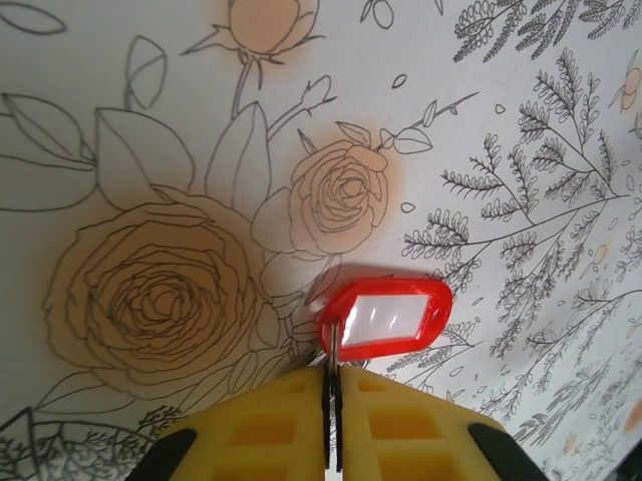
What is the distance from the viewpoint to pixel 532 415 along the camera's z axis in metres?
0.185

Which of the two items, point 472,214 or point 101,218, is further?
point 472,214

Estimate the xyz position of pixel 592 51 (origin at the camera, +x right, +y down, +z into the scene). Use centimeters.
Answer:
(8.0, -5.7, 11.6)

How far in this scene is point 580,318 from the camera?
17.6cm

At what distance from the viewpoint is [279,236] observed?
0.082 m

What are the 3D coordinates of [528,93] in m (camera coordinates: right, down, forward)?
(0.056, -0.041, 0.107)

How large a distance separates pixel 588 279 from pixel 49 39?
194mm

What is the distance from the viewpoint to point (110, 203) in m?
0.064

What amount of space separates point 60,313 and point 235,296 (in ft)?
0.100

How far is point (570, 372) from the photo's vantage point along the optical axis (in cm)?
19.2

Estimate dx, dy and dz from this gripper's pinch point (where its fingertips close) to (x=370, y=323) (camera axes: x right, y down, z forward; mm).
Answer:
(10, -13, 9)

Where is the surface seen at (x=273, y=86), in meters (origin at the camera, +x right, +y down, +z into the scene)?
(-0.009, -0.028, 0.071)

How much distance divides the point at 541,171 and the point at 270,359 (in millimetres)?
100

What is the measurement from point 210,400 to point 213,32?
0.076 meters

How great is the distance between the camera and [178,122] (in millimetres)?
65

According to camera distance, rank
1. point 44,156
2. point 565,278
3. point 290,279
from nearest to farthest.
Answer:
point 44,156, point 290,279, point 565,278

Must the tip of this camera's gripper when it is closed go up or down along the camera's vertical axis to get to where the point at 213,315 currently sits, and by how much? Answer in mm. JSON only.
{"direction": "up", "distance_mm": 19}

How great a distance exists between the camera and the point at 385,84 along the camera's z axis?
8.3 centimetres

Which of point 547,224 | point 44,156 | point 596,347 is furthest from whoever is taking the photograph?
point 596,347

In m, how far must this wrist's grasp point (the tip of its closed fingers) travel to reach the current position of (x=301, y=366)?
0.009

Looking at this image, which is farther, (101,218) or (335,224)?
(335,224)

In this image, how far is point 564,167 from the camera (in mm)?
129

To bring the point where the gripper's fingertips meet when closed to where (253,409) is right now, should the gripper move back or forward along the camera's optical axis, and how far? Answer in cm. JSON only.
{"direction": "back", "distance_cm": 2.3}

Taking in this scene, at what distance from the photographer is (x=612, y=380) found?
9.09 inches

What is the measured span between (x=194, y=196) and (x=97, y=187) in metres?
0.015

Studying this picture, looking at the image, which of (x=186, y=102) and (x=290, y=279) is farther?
(x=290, y=279)

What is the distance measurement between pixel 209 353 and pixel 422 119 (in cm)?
7.1
